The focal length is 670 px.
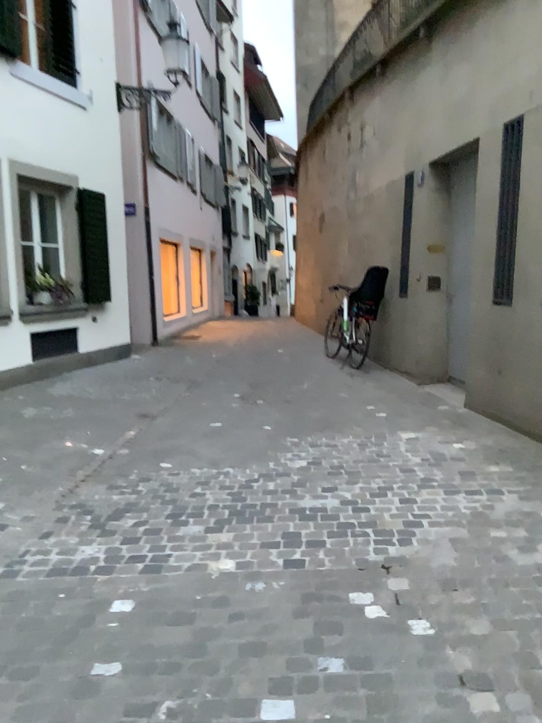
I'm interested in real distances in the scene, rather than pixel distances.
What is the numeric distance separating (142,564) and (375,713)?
1.42m

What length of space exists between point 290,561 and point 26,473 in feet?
7.49

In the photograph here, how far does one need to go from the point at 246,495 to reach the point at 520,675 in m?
2.07

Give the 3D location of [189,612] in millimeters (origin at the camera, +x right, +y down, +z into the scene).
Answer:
(-318, 986, 2617)

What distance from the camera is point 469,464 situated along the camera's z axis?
4353 mm

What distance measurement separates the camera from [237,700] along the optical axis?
2.07 metres

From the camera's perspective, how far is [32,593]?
286 centimetres

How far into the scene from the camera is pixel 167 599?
107 inches

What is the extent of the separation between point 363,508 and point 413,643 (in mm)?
1355

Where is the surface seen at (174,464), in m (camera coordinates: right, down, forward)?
(-0.67, 0.71, 4.59)

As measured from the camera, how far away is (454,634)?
7.74ft

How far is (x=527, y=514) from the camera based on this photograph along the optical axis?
3.46 metres

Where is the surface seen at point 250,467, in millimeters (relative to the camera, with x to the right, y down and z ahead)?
(-142, 712, 4469)

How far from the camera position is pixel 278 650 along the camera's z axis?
2.32 meters

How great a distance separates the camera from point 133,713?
2.05 meters

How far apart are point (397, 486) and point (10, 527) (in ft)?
7.26

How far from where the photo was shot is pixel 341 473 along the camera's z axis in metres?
4.27
